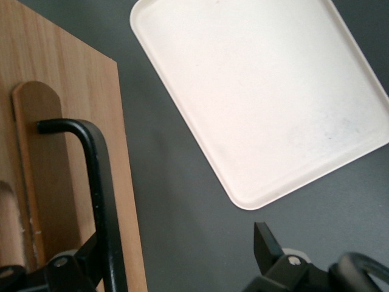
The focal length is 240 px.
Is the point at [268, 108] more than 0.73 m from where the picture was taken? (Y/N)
N.
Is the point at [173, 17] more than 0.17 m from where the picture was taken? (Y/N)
Y.
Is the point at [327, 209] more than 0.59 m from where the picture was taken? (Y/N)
N.
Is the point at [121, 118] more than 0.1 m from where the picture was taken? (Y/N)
Y.
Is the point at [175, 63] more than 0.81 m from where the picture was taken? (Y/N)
N.
